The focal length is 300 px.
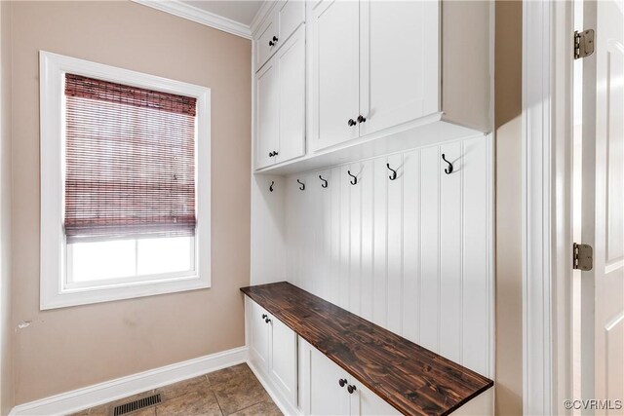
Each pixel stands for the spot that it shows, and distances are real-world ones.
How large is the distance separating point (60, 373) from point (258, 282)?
4.52 feet

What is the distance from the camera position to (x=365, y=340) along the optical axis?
156 cm

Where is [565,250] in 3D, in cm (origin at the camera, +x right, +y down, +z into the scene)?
(91, 15, 107)

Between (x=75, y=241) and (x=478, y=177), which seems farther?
(x=75, y=241)

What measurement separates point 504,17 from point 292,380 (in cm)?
205

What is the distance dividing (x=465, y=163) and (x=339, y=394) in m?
1.20

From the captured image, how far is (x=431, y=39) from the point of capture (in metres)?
1.03

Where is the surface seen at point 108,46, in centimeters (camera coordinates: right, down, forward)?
(-137, -109, 201)

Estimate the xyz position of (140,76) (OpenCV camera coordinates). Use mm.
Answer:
(-1199, -922, 2094)

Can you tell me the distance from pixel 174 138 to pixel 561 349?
2470 millimetres

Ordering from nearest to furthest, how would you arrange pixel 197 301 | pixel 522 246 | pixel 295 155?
pixel 522 246 → pixel 295 155 → pixel 197 301

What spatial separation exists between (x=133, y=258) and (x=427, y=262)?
1978 mm

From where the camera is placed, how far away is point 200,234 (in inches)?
90.8

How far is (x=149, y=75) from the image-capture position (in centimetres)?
212

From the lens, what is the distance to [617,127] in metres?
1.32

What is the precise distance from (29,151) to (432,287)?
241 centimetres

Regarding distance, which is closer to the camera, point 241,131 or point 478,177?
point 478,177

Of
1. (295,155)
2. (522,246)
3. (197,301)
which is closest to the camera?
(522,246)

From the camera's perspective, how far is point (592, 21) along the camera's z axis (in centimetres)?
116

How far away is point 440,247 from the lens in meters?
1.40

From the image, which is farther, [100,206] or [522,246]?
[100,206]

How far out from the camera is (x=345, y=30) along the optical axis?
141 cm

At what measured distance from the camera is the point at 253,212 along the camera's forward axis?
254cm
